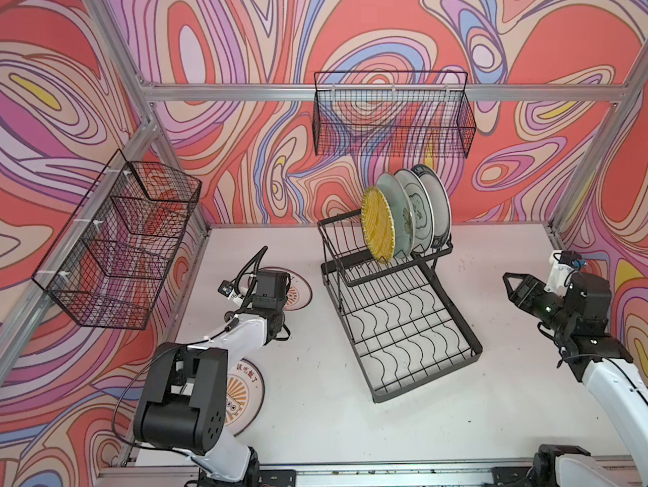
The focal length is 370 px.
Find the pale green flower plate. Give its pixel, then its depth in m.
(394, 193), 0.825 m
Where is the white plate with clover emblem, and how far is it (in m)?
(424, 232), 0.848 m
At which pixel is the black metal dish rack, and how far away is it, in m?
(416, 330), 0.965 m
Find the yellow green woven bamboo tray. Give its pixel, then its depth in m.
(376, 221), 0.867 m
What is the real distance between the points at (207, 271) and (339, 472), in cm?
68.1
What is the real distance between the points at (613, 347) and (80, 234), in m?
0.95
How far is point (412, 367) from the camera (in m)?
0.91
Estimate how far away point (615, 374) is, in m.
0.53
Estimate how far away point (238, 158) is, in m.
1.07
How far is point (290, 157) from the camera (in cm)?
107.5
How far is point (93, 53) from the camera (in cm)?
77.6
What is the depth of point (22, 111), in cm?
61.1
